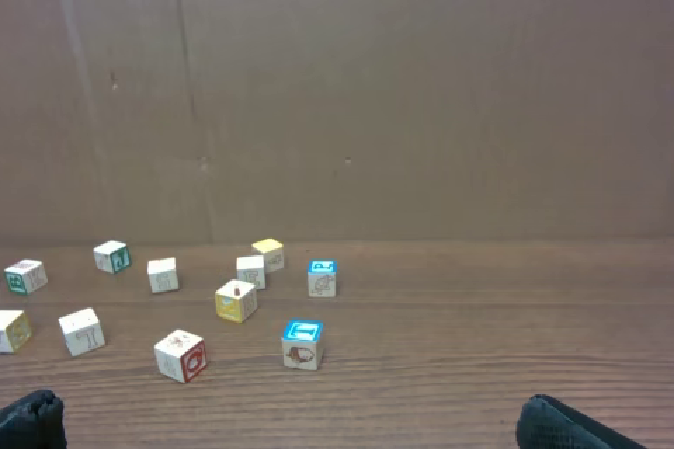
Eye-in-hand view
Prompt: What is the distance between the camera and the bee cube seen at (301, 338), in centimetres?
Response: 38.4 centimetres

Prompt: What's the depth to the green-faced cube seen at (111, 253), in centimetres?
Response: 56.7 centimetres

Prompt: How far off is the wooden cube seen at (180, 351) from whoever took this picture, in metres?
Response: 0.377 metres

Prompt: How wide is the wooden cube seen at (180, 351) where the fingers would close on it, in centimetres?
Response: 4.4 centimetres

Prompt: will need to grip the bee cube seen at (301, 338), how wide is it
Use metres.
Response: 0.034 metres

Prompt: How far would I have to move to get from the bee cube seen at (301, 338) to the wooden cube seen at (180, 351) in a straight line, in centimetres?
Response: 10.1 centimetres

